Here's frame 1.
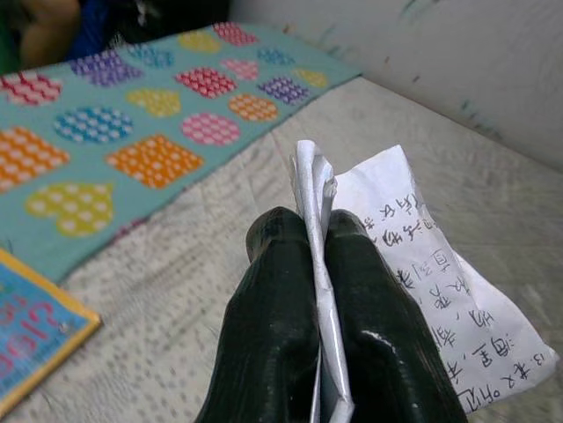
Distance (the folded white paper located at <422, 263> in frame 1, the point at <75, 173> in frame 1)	63 centimetres
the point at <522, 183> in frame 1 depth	99 centimetres
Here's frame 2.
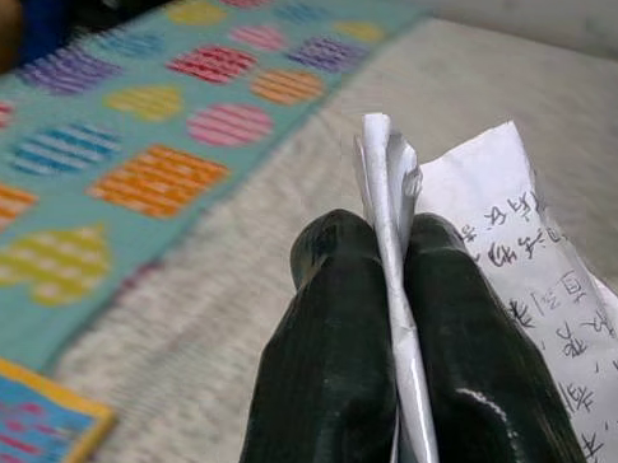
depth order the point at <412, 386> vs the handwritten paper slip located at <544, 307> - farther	the handwritten paper slip located at <544, 307>
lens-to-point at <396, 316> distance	7 centimetres
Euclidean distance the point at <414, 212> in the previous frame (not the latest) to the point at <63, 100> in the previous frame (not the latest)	82 centimetres
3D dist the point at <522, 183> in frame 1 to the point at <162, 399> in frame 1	104 centimetres
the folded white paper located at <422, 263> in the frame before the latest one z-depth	11 centimetres
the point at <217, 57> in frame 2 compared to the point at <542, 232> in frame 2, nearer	the point at <542, 232> in frame 2
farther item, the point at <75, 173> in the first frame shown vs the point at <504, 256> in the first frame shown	the point at <504, 256> in the first frame shown
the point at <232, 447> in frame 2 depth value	42 centimetres
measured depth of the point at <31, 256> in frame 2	57 centimetres
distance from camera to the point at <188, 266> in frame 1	52 centimetres
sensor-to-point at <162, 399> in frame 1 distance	39 centimetres
